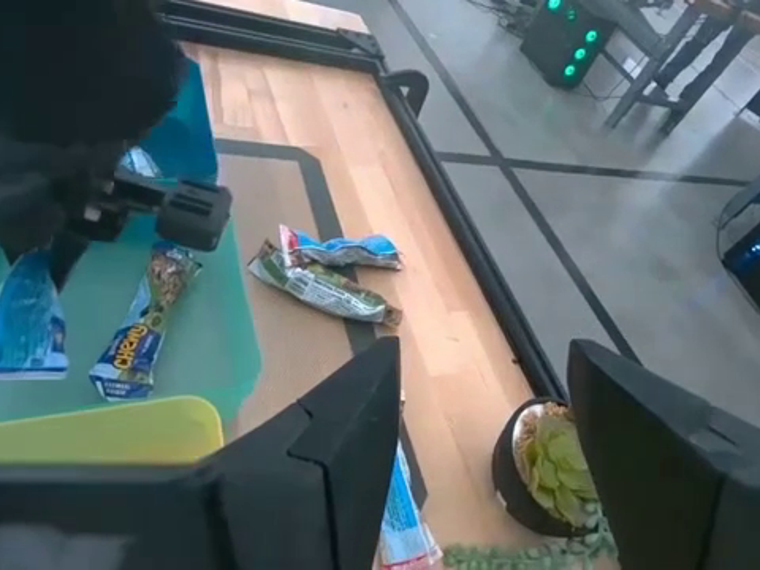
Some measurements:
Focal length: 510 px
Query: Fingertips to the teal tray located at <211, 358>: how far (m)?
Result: 0.324
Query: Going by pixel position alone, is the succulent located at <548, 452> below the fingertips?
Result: yes
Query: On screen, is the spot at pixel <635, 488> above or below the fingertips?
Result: below
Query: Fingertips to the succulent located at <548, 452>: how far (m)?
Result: 0.272
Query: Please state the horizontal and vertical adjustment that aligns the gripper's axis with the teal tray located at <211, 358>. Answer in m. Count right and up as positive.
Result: (-0.176, -0.133)
